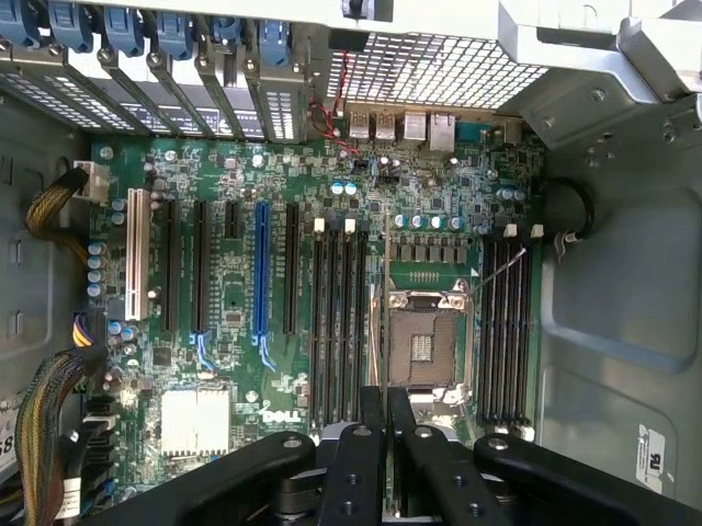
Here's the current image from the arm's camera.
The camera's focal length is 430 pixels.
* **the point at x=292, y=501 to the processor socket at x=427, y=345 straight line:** 23.1cm
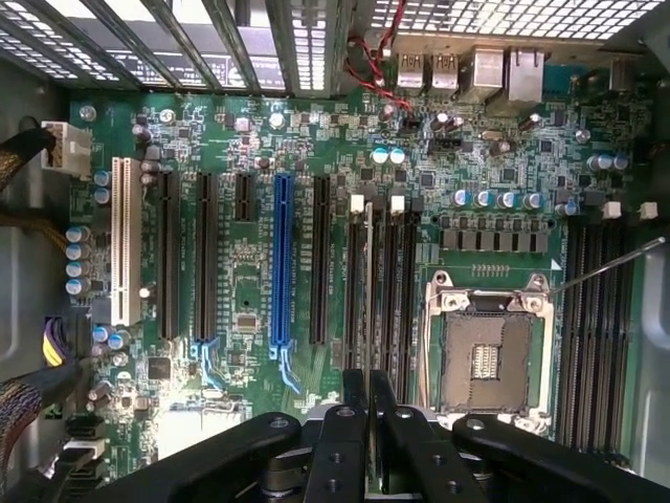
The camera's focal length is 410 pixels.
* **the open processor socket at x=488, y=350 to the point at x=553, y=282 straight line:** 5.4cm
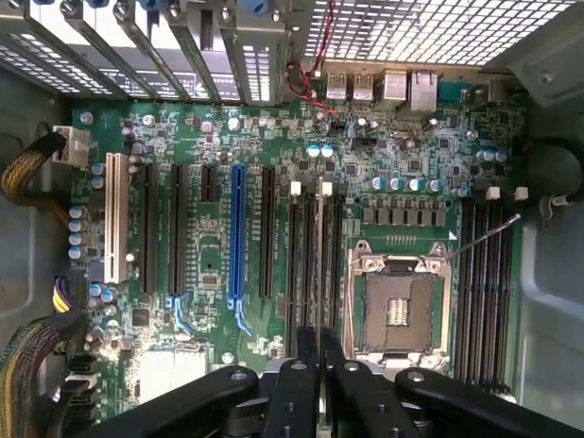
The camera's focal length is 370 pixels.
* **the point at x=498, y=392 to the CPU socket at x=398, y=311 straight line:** 9.0cm
